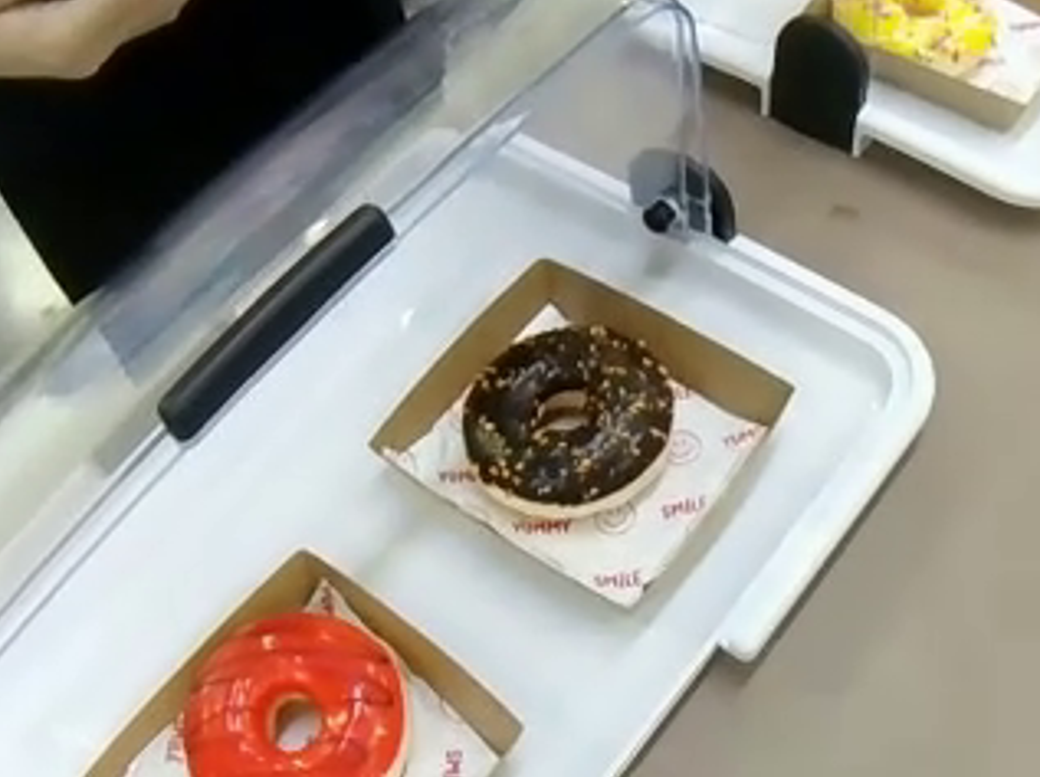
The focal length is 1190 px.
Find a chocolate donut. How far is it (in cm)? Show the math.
Location: (569, 418)
Edge pixels: (464, 419), (670, 419)
Span in pixels = 670 - 464 = 206 px
Physical span ≈ 9.1 cm
Distance from the camera = focal length * physical span / span in pixels = 1190 * 9.1 / 206 = 52.6 cm
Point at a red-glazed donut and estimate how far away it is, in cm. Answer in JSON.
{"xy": [316, 663], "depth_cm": 45.0}
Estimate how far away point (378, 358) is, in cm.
56.1
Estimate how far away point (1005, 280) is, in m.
0.58
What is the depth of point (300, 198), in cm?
36.6
